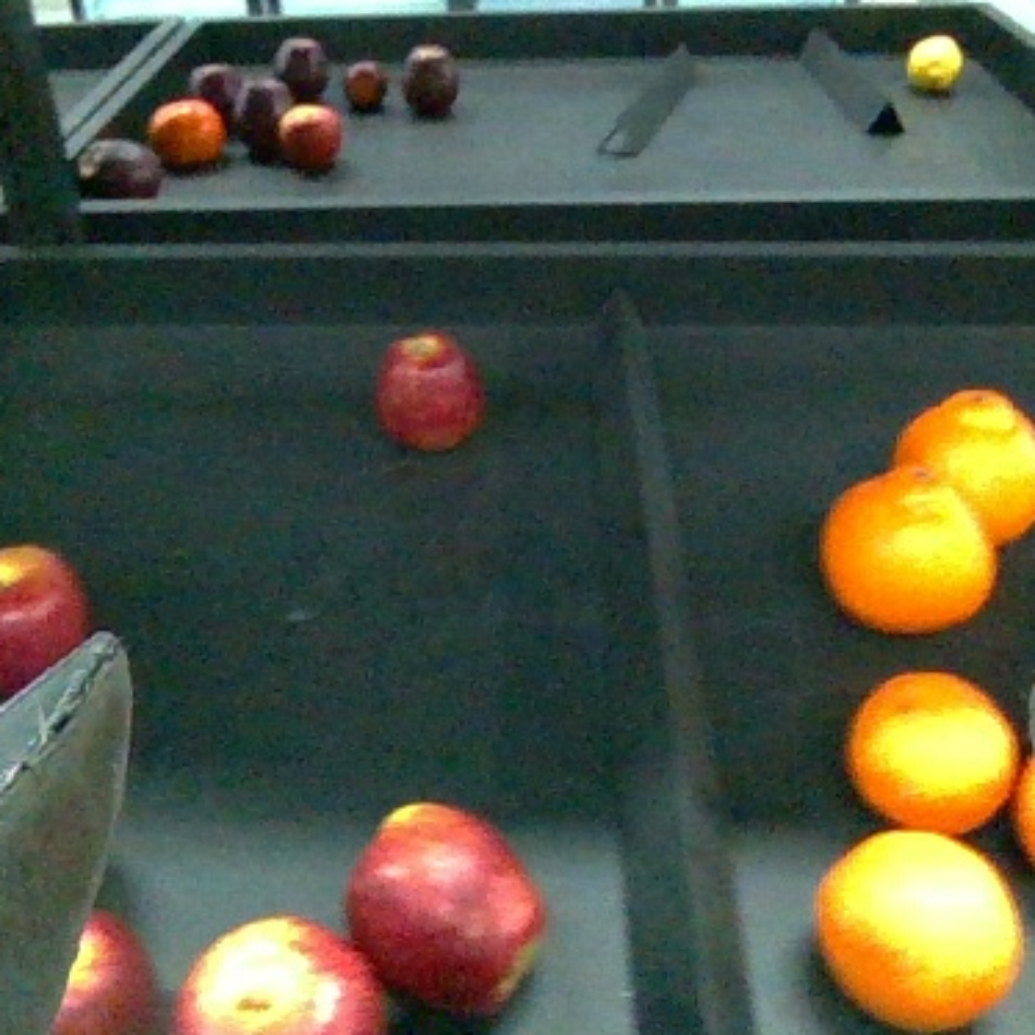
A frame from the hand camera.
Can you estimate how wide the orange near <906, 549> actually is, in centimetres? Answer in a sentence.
The breadth of the orange near <906, 549> is about 9.4 centimetres.
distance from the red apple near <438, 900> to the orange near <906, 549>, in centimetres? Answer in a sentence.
Going straight from the red apple near <438, 900> to the orange near <906, 549> covers 32.5 centimetres.
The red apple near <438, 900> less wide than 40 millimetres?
no
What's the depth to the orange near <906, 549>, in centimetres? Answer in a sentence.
Seen from the camera, the orange near <906, 549> lies at a depth of 60.5 centimetres.
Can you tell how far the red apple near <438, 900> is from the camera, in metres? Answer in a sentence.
The camera is separated from the red apple near <438, 900> by 0.438 metres.
